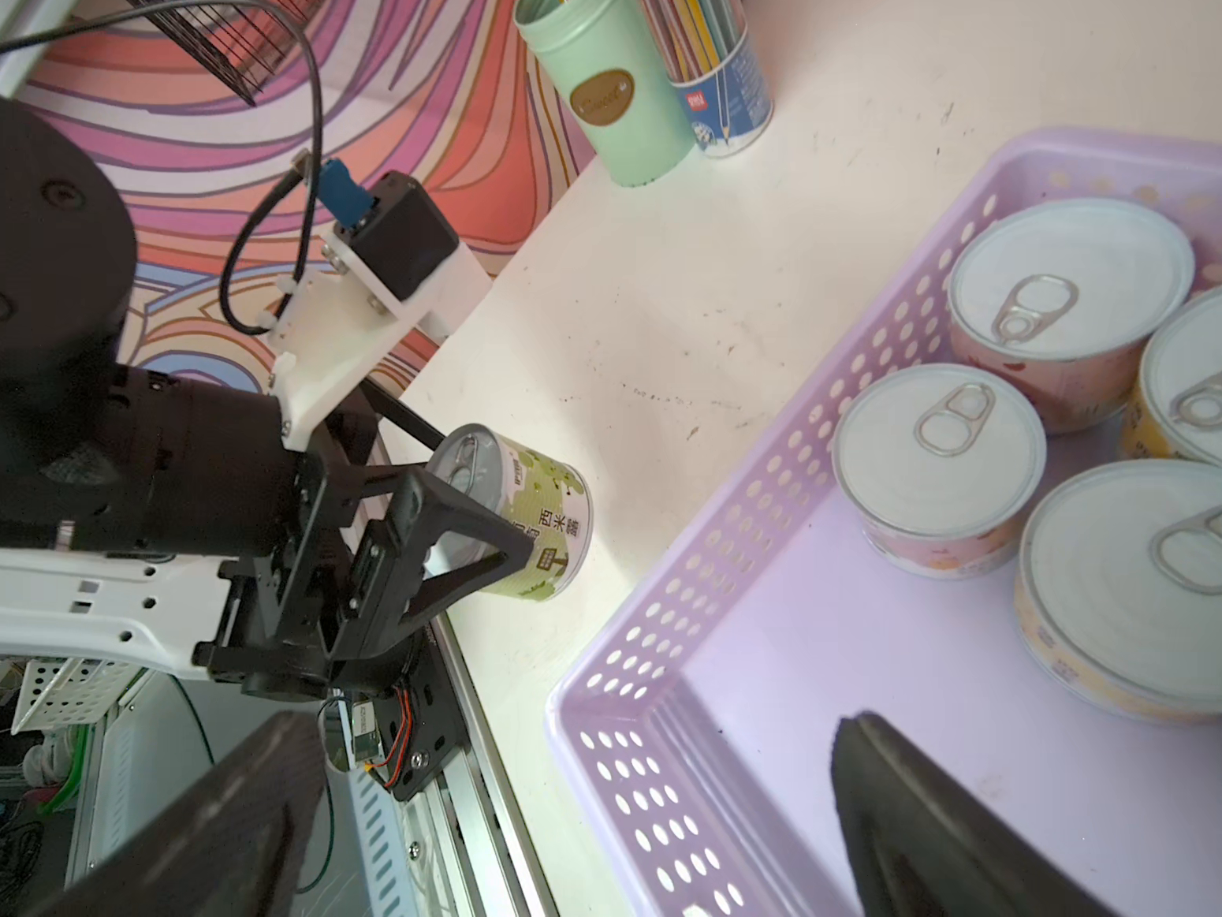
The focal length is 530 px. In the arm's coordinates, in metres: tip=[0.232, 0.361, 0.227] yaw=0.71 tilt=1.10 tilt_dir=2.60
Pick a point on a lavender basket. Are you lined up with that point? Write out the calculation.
Lavender basket: pixel (776, 632)
Going straight down, the gripper lands at: (827, 774)
Gap right in the picture ~ -0.012 m
Gap up in the picture ~ 0.062 m
Picture right, in the arm's axes = (cos(yaw), sin(yaw)) = (cos(0.71), sin(0.71)) = (0.758, 0.652)
Picture up, in the arm's axes = (-sin(yaw), cos(yaw)) = (-0.652, 0.758)
Move = gap right * picture right + gap up * picture up = -0.012 * (0.758, 0.652) + 0.062 * (-0.652, 0.758) = (-0.050, 0.039) m
Target = tip + move = (0.232, 0.361) + (-0.050, 0.039) = (0.182, 0.400) m
Length of the move = sqrt((-0.050)**2 + 0.039**2) = 0.063 m
Lined up (within 0.02 m)? 0.063 >= 0.02, so no
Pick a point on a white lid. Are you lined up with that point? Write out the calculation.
White lid: pixel (929, 412)
Going straight down, the gripper lands at: (827, 774)
Gap right in the picture ~ 0.083 m
Gap up in the picture ~ 0.128 m
Picture right, in the arm's axes = (cos(yaw), sin(yaw)) = (cos(0.71), sin(0.71)) = (0.758, 0.652)
Picture up, in the arm's axes = (-sin(yaw), cos(yaw)) = (-0.652, 0.758)
Move = gap right * picture right + gap up * picture up = 0.083 * (0.758, 0.652) + 0.128 * (-0.652, 0.758) = (-0.021, 0.151) m
Target = tip + move = (0.232, 0.361) + (-0.021, 0.151) = (0.211, 0.512) m
Length of the move = sqrt((-0.021)**2 + 0.151**2) = 0.152 m
Lined up (within 0.02 m)? 0.152 >= 0.02, so no
